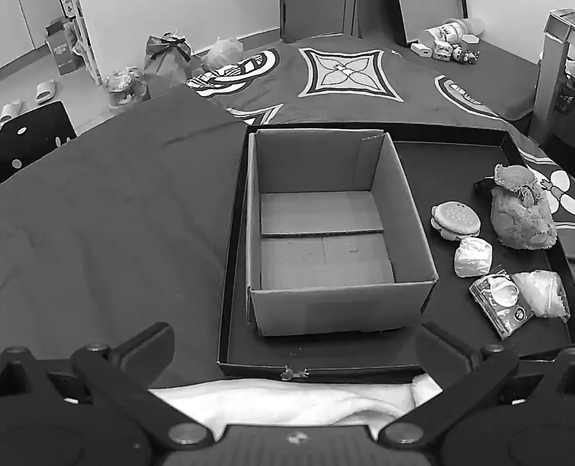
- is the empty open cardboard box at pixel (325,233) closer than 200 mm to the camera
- no
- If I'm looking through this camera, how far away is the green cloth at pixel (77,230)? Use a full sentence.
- The image puts the green cloth at pixel (77,230) at a depth of 428 mm.
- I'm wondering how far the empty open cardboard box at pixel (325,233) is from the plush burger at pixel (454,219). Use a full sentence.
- Measured in 3D, the distance from the plush burger at pixel (454,219) to the empty open cardboard box at pixel (325,233) is 143 mm.
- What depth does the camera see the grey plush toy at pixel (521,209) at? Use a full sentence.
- Seen from the camera, the grey plush toy at pixel (521,209) lies at a depth of 347 mm.
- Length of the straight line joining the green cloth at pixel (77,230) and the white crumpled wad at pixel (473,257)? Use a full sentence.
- The actual distance between the green cloth at pixel (77,230) and the white crumpled wad at pixel (473,257) is close to 475 mm.
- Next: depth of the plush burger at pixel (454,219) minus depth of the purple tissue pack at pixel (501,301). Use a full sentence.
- Seen from the camera, the plush burger at pixel (454,219) lies further off than the purple tissue pack at pixel (501,301) by about 50 mm.
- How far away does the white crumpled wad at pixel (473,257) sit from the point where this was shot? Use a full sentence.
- From the viewpoint of this photo, the white crumpled wad at pixel (473,257) is 348 mm away.
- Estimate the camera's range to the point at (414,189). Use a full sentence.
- From the look of it, the point at (414,189) is 438 mm from the camera.
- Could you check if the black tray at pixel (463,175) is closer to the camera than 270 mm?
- no
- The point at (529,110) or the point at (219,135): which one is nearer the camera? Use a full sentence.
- From the camera's viewpoint, the closer of the point at (529,110) and the point at (219,135) is the point at (219,135).
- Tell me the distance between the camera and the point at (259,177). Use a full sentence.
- In this image, the depth of the point at (259,177) is roughly 407 mm.
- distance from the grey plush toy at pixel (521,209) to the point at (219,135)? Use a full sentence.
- Going straight from the grey plush toy at pixel (521,209) to the point at (219,135) covers 413 mm.
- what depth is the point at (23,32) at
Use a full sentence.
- Measured from the camera, the point at (23,32) is 1609 mm away.
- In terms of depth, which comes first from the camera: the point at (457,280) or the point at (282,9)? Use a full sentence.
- Of the point at (457,280) and the point at (282,9), nearest the camera position is the point at (457,280).
